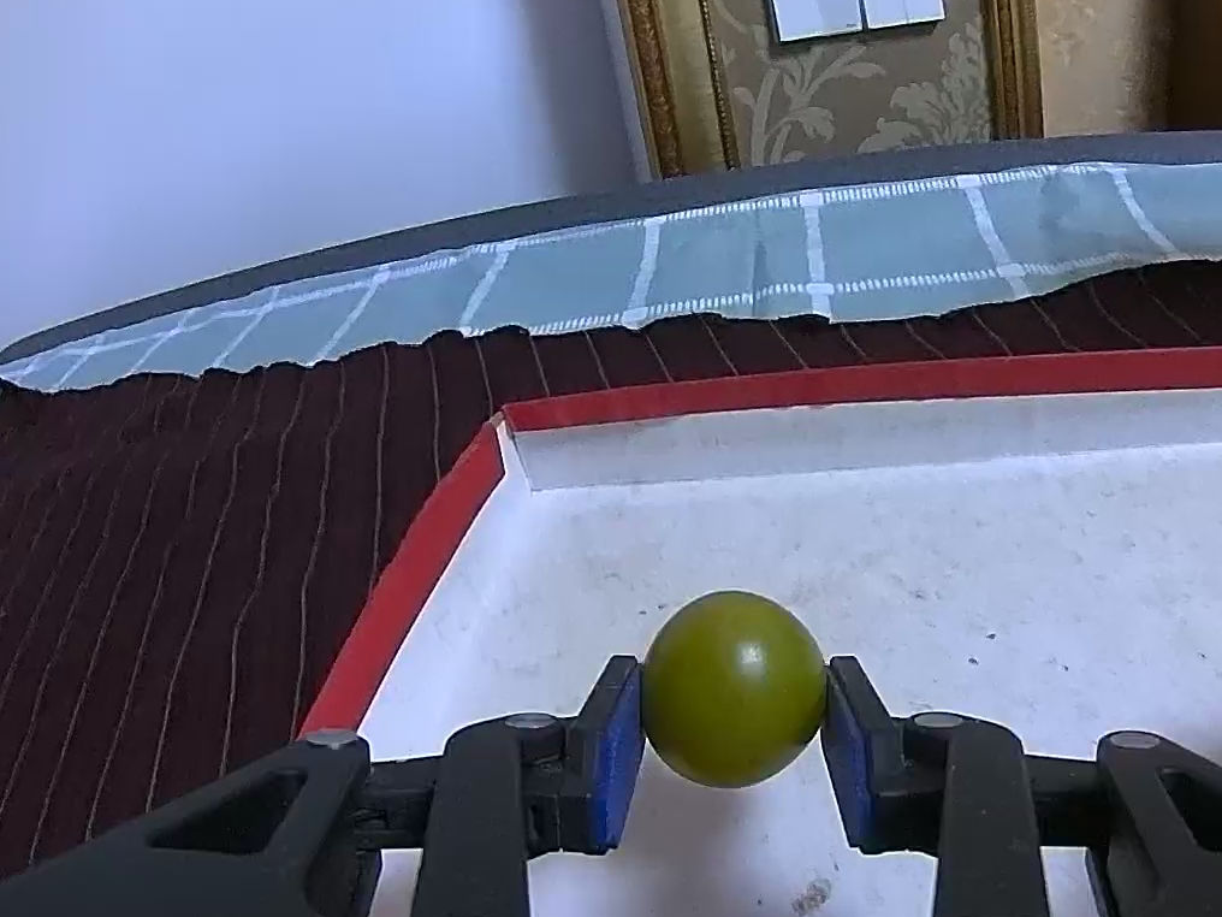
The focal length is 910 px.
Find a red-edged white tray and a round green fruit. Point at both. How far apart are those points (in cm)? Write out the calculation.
Red-edged white tray: pixel (1198, 550), depth ≈ 23.4 cm
Round green fruit: pixel (730, 674), depth ≈ 13.6 cm
Gap across the image ≈ 13.4 cm
Depth gap = 23.4 - 13.6 = 9.8 cm
Total distance = √(gap across the image² + depth gap²) = √(13.4² + 9.8²) = 16.6 cm
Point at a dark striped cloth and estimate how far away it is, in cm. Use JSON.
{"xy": [149, 566], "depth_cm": 31.0}
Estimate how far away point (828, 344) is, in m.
0.364
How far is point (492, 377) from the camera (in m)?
0.388
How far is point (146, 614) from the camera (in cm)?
28.5
